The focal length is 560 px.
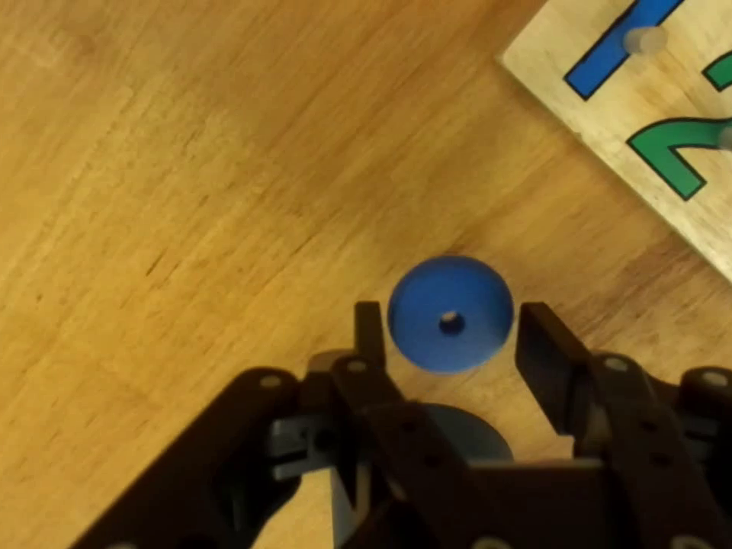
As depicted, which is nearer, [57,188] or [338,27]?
[338,27]

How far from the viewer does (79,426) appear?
0.750 feet

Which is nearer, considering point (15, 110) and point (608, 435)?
point (608, 435)

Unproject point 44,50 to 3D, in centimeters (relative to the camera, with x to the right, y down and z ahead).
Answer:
(-9.9, -6.9, 17.1)

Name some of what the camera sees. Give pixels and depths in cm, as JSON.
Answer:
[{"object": "cup", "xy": [470, 435], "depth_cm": 21.5}, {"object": "blue disk", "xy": [442, 294], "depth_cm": 16.6}]

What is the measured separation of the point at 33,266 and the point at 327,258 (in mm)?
107

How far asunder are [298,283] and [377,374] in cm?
8.4

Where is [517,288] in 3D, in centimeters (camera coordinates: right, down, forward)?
(5.3, 0.5, 19.7)

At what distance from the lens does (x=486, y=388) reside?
214mm

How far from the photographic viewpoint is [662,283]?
194mm

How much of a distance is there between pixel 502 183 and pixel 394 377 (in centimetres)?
8.3

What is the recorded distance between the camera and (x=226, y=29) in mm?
167

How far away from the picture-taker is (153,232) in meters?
0.194

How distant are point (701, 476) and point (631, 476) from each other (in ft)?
0.036

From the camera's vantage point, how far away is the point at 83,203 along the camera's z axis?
190 mm

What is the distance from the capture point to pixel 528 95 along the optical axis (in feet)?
0.562

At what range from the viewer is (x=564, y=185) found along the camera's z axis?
0.182 m

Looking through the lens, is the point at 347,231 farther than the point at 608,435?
Yes
